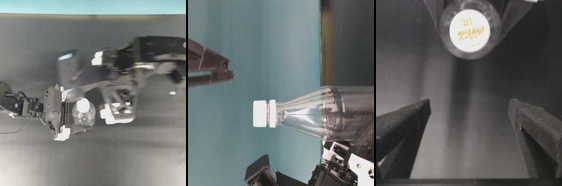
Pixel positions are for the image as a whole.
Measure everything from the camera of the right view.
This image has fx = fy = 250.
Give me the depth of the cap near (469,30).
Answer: approximately 0.193 m
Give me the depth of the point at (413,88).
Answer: approximately 0.406 m
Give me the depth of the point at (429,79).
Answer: approximately 0.401 m
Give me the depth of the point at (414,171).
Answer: approximately 0.445 m
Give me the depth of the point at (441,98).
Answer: approximately 0.409 m
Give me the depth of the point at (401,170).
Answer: approximately 0.118 m
